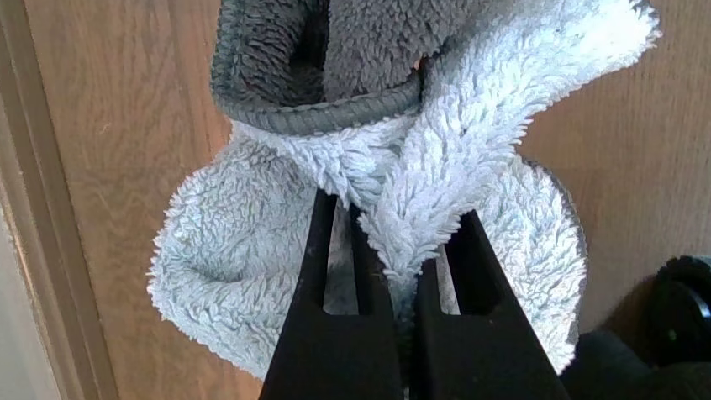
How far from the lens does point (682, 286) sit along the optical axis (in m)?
0.492

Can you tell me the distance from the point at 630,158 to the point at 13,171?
1.755 feet

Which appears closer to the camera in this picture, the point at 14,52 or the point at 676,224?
the point at 14,52

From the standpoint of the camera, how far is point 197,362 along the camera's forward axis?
0.613 m

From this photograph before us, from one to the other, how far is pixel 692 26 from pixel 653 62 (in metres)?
0.040

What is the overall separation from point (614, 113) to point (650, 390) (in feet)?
0.750

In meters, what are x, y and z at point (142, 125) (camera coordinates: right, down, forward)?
(-0.191, -0.067, 0.480)

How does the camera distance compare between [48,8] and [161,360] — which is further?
[161,360]

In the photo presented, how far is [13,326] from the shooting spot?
468 mm

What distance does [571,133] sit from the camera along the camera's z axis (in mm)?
486

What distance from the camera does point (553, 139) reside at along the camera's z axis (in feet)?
1.604

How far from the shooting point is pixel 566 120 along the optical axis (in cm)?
48.1

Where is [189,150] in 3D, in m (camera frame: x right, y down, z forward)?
(-0.152, -0.046, 0.493)

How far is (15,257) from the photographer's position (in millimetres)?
464

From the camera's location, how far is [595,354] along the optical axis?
1.531 feet

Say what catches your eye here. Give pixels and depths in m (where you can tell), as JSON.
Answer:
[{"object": "cloth", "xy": [405, 142]}, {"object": "pale skirting strip", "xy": [11, 118], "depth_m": 0.431}]

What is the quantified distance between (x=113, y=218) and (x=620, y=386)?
46.0cm
